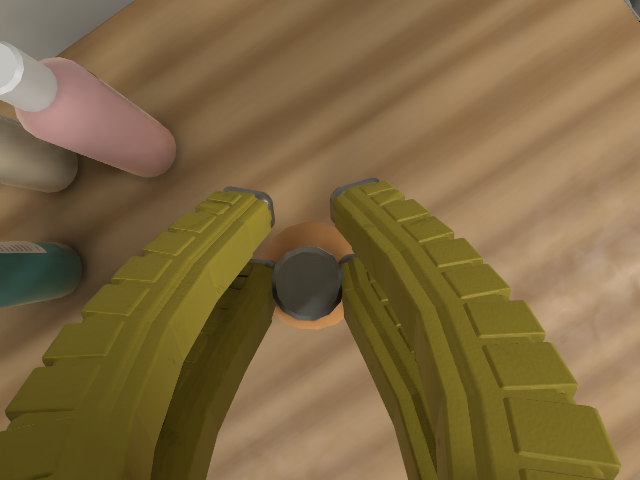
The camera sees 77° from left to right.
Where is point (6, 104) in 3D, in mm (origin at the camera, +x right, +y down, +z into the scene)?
(-285, -123, 365)

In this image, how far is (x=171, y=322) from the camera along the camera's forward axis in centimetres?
8.7

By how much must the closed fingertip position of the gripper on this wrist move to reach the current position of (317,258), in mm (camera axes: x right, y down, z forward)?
(4, 5, -4)

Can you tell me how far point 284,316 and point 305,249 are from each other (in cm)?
5.0

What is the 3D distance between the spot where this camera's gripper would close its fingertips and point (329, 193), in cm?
21.3

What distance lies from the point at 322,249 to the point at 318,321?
0.040 m

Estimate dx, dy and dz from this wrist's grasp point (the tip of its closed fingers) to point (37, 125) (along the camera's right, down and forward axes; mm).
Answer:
(-155, -66, 81)

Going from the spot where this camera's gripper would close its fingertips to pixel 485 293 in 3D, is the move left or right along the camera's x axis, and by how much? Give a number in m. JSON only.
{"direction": "right", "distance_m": 0.041}

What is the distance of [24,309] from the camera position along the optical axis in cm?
36.0

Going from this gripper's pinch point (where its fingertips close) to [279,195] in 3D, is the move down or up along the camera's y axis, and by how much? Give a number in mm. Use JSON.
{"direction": "up", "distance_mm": 41}

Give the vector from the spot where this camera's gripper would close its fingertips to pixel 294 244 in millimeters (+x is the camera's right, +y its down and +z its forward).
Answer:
(-6, 1, 28)

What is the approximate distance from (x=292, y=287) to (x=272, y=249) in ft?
0.141

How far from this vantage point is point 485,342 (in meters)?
0.076

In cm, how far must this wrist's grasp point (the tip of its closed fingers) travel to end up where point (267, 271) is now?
1.8

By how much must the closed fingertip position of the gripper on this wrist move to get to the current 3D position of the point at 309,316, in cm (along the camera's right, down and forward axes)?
(0.2, 2.6, -0.5)

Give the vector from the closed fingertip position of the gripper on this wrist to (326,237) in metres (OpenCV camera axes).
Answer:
(0.008, -0.003, 0.031)

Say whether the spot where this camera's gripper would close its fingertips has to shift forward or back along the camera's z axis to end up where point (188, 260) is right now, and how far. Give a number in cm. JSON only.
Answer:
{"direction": "back", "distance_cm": 4.3}

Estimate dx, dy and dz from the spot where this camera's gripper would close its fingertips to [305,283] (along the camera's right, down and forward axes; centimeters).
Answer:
(0.0, 1.4, -0.5)

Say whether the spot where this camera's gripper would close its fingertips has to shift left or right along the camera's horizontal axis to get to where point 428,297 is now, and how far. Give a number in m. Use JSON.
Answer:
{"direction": "right", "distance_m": 0.029}

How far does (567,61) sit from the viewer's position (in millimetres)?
352
